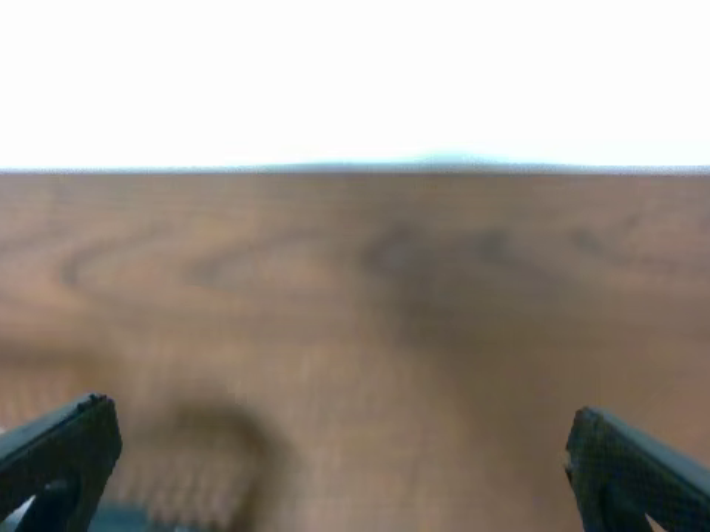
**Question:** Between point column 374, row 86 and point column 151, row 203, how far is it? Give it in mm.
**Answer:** 213

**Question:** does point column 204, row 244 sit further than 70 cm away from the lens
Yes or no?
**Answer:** No

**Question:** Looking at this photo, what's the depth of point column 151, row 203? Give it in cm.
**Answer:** 40.4

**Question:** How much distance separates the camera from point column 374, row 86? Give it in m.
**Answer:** 0.330

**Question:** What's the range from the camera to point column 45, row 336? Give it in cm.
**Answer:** 35.2

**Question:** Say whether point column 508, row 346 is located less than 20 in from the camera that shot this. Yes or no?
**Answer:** Yes

